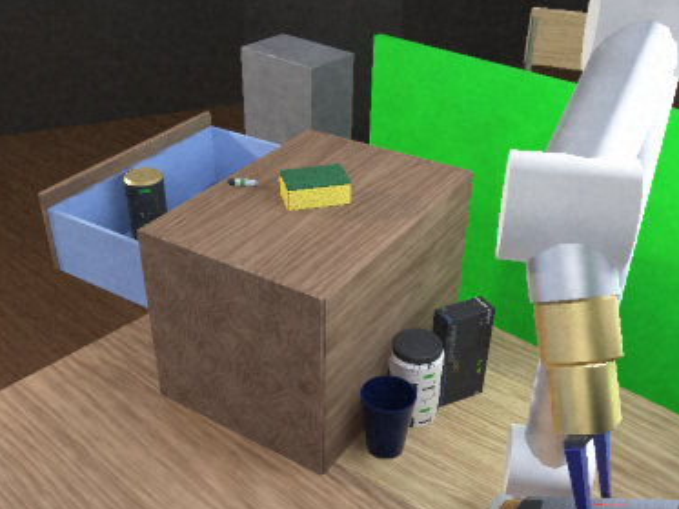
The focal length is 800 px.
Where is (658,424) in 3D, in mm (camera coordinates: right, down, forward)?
(487, 262, 1250)

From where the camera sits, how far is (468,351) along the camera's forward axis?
123.5 cm

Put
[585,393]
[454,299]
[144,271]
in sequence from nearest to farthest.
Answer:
[585,393] → [144,271] → [454,299]

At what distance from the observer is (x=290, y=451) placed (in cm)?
115.6

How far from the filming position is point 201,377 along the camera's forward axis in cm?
119.6

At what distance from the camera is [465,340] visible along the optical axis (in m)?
1.219

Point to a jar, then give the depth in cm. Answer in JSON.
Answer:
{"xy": [419, 369], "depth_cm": 116.2}

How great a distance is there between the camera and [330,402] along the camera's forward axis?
1085mm

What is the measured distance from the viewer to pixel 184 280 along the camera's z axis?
43.83 inches

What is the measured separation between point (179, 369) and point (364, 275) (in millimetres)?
357

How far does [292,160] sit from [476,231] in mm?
542

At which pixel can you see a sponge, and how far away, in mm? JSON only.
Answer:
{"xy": [315, 186], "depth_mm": 1164}

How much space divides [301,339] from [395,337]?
210 mm

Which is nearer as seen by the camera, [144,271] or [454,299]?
[144,271]

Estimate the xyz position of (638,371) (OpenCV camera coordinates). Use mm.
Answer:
(572, 226, 1570)

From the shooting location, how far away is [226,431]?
1213mm

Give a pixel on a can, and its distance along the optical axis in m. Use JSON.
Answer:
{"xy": [144, 197], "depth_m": 1.315}

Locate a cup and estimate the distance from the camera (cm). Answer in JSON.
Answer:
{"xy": [386, 424], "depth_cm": 112.2}

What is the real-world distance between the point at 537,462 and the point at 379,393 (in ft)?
0.957

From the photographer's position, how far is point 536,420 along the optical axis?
36.92 inches
